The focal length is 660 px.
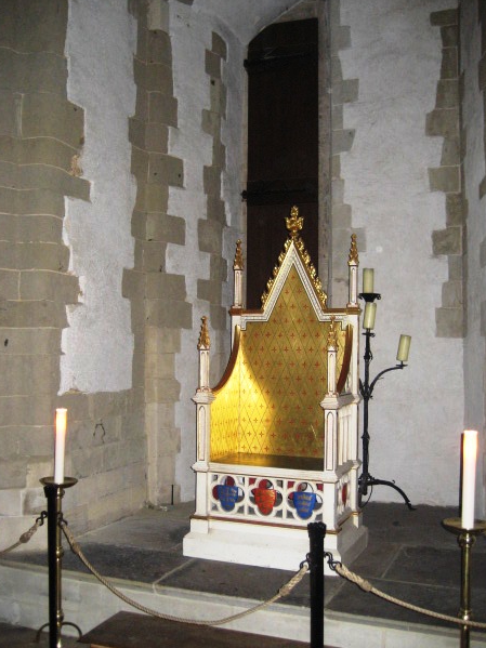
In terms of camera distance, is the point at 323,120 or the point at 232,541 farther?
the point at 323,120

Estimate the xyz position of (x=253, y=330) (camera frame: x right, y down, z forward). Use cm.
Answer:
(7, 4, 431)

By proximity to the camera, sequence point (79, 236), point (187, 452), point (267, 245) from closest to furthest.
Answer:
point (79, 236) → point (187, 452) → point (267, 245)

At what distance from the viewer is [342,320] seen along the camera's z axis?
160 inches

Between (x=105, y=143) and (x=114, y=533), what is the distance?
2475mm

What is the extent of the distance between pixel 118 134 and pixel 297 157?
1874 mm

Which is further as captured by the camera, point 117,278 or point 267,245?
point 267,245

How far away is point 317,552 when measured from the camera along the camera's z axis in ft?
7.46

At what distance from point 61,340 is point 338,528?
1868 mm

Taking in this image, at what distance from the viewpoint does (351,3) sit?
5.22 meters

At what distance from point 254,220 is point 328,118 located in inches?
42.3

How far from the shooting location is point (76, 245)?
393cm

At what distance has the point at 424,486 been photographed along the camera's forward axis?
4.90 metres

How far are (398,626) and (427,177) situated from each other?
132 inches

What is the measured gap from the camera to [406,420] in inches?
195

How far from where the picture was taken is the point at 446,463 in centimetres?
485

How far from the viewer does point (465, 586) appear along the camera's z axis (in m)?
2.20

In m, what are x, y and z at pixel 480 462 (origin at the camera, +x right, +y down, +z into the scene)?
(1.58, 0.93, 4.38)

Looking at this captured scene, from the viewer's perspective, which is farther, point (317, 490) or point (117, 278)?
point (117, 278)

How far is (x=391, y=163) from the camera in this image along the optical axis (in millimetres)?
5066

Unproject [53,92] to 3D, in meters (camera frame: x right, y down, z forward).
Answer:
(-1.09, -1.33, 3.78)

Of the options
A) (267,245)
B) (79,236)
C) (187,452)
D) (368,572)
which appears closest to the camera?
(368,572)

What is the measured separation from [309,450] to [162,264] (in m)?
1.68
